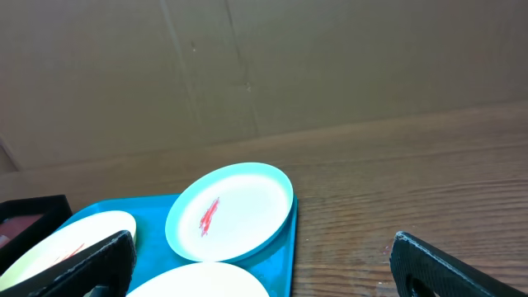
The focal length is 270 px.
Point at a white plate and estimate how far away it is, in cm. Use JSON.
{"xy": [228, 214], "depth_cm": 39.2}
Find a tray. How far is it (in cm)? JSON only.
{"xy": [270, 264], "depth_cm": 30.6}
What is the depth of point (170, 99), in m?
0.662
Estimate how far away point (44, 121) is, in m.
0.765
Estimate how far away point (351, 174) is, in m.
0.430
